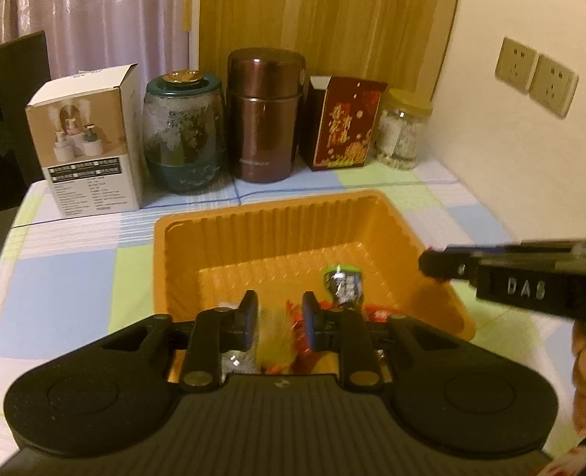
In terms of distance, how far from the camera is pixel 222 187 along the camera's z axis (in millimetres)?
417

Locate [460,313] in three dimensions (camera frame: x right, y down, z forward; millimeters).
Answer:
(161, 73, 232)

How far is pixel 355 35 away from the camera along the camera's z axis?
1.299 ft

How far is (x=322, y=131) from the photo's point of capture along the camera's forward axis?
417mm

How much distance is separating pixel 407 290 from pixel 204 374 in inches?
11.01

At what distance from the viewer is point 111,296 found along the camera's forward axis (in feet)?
0.859

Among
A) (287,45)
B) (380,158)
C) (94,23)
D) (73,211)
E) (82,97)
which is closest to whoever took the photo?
(82,97)

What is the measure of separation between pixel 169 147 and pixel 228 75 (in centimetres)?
12.7

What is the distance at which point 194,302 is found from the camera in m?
0.275

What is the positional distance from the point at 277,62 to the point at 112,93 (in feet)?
0.683

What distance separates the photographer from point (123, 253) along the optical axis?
0.995 feet

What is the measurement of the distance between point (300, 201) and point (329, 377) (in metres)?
0.263

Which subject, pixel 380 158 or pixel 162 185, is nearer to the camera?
pixel 162 185

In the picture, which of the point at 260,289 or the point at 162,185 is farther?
the point at 162,185

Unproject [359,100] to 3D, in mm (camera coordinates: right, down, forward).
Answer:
(105, -211, 396)

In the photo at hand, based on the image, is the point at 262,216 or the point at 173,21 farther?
the point at 173,21

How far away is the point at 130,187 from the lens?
32.7 centimetres

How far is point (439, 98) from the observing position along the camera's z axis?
531mm

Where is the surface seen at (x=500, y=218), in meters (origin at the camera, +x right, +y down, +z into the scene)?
(0.412, -0.034, 0.452)

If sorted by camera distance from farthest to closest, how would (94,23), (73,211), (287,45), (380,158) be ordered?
(94,23), (380,158), (287,45), (73,211)

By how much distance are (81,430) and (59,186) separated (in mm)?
379

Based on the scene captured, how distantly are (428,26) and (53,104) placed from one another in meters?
0.646

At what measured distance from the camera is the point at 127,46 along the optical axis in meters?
0.831
